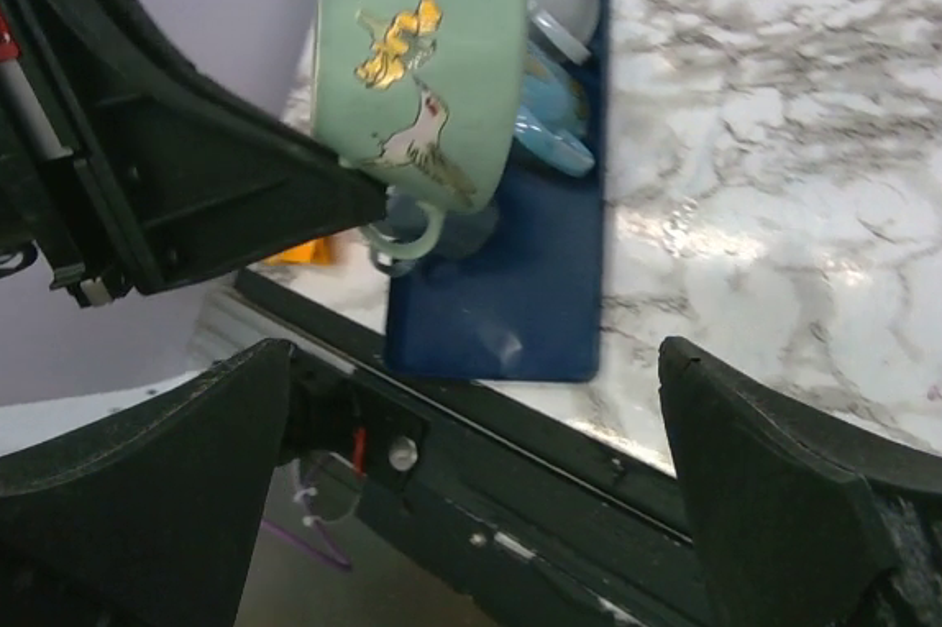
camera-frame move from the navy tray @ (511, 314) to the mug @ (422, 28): 1.3 inches to the left, 4.4 inches up and 13.1 inches back
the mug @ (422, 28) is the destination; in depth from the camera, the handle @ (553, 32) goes closer
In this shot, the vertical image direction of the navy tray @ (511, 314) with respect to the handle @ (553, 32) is down.
